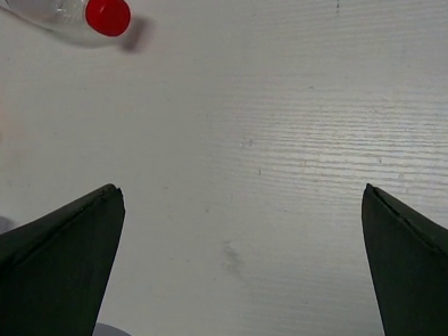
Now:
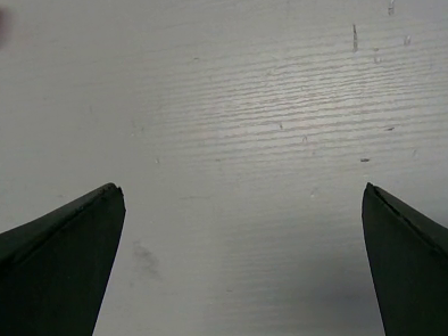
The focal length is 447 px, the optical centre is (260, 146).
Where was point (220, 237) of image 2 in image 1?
[305, 251]
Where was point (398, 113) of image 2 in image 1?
out of view
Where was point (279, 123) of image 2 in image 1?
[378, 157]
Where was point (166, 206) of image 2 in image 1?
[260, 214]
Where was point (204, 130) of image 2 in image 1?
[307, 152]
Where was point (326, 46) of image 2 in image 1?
[435, 95]
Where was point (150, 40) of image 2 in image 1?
[272, 65]
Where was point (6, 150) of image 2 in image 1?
[125, 140]
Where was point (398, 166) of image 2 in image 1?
out of view
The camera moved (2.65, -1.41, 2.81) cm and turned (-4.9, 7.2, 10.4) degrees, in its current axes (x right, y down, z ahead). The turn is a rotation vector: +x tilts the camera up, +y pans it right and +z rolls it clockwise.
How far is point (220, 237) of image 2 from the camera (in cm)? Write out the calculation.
In image 1: (305, 251)
Lens distortion: small
Corrected for the turn = (305, 251) rotated by (4.9, -7.2, -10.4) degrees = (263, 206)
Parallax in x = 263 - 220 = 43 px
Pixels from centre = 263 - 260 = 3 px
Depth = (focal length × move right - pixels from centre × move ahead) / parallax = (447 × 2.65 - 3 × 2.81) / 43 = (1184.55 - 8.43) / 43 = 1176.12 / 43 = 27.4 cm
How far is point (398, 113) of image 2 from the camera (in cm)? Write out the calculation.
In image 1: out of view, so can't triangulate
Depth by eye ≈ 24.3 cm
